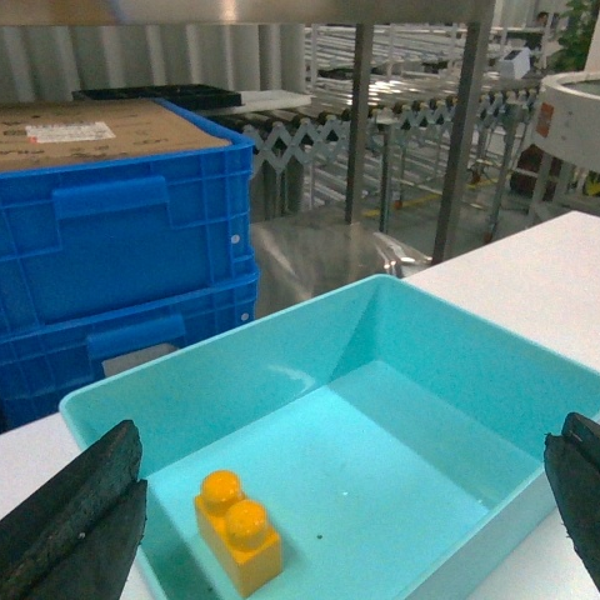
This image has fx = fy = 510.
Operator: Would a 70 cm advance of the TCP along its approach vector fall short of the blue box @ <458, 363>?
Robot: no
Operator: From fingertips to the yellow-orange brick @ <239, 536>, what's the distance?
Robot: 23.4 cm
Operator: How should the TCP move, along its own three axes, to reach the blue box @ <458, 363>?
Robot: right by 13.1 cm, then down by 20.2 cm, then forward by 29.3 cm
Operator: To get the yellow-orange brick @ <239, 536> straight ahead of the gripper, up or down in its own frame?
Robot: down
